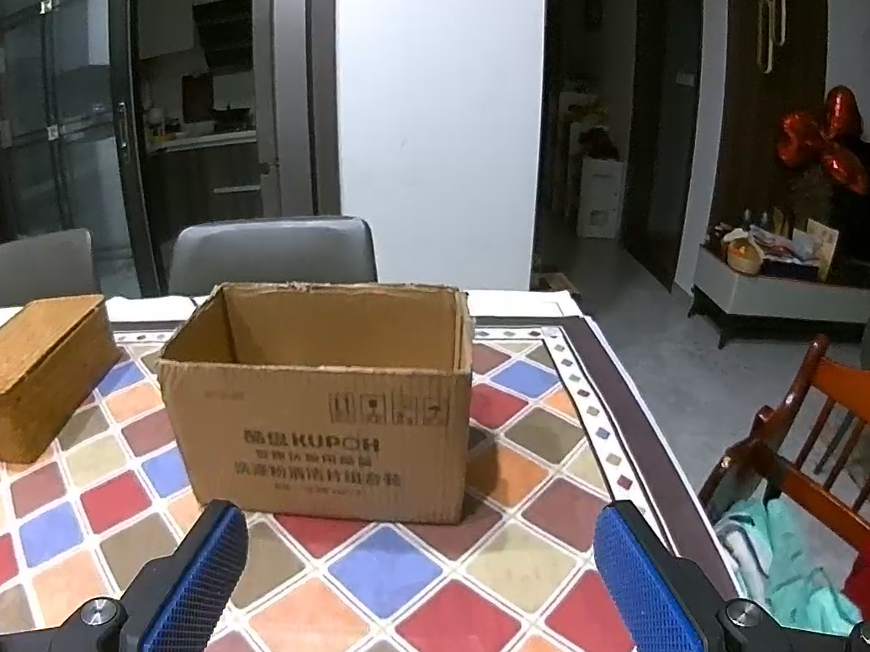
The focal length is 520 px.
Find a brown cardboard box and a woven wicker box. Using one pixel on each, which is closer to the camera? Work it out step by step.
Brown cardboard box: at (321, 401), depth ≈ 35.4 cm
Woven wicker box: at (23, 382), depth ≈ 43.9 cm
Compare the depths: 35.4 < 43.9
Closer: brown cardboard box
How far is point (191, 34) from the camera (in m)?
2.918
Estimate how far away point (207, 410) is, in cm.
36.5
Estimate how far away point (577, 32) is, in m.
3.468
